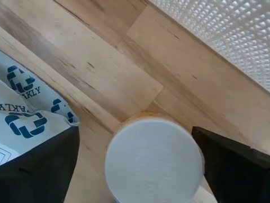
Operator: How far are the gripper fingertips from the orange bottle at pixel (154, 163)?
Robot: 3.0 cm.
